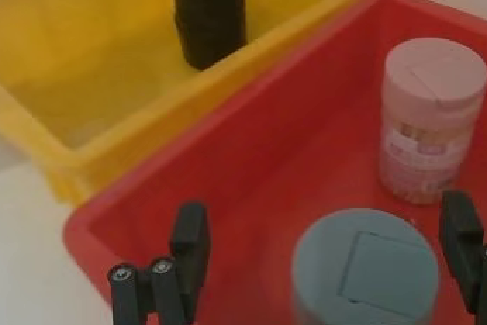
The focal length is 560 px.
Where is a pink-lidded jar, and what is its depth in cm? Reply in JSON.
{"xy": [428, 117], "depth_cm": 26.1}
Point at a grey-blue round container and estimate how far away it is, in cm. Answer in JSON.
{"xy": [368, 266], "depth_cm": 18.6}
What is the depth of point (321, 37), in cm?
31.4
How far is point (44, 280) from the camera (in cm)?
27.7
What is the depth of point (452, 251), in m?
0.16
